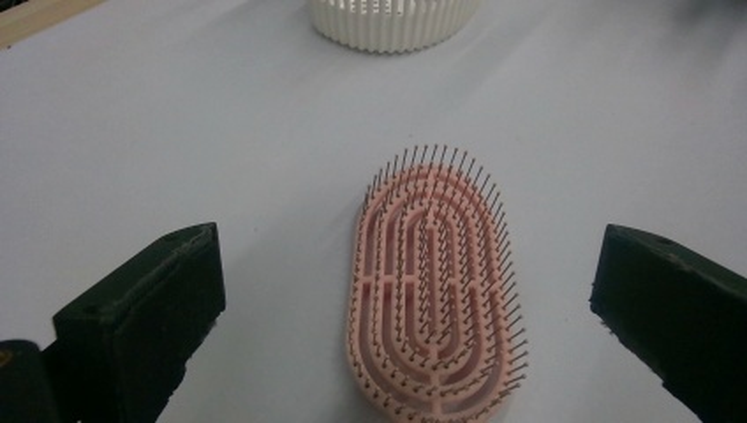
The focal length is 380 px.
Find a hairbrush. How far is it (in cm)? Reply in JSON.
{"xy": [437, 341], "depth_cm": 15.4}
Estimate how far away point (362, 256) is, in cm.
18.3
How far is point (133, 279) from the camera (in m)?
0.065
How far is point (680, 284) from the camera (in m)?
0.070
